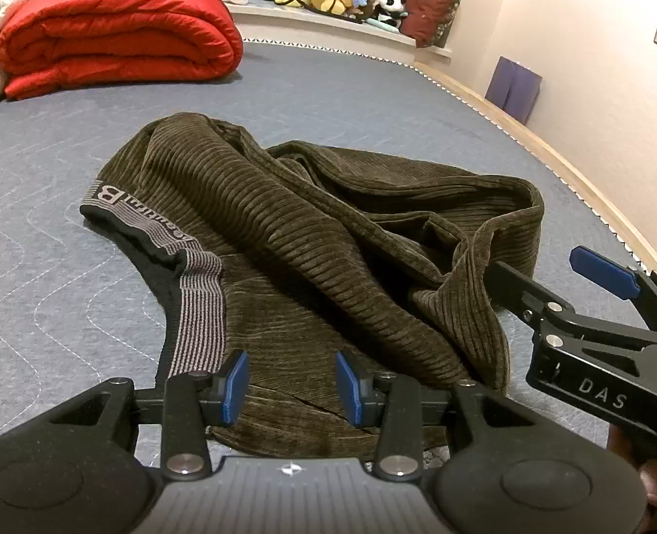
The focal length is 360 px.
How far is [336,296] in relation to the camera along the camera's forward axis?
11.66 inches

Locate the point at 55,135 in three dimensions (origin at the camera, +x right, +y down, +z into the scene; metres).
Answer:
(-0.466, -0.233, 0.461)

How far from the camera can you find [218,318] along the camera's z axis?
0.916 ft

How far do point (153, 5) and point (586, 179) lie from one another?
4.024 feet

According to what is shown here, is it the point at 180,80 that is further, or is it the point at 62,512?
the point at 180,80

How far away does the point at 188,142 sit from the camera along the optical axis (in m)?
0.337

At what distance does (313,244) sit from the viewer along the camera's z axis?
0.304 metres

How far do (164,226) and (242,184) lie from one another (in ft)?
0.316

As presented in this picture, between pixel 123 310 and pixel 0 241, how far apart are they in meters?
0.204

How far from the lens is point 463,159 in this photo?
73.7 cm

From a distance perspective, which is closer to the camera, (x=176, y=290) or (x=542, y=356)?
(x=542, y=356)

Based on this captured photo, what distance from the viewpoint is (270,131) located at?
1.974 feet

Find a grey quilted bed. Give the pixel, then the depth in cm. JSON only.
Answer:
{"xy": [3, 296], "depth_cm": 24.3}

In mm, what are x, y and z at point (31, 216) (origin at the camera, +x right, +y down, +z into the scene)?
(-355, -62, 323)

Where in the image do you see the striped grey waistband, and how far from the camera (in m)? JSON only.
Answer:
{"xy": [200, 316], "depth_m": 0.271}

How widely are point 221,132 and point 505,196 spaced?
32.4 cm

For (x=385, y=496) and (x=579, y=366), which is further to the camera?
(x=579, y=366)

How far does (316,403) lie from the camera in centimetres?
24.5

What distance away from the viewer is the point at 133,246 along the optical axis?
0.331m
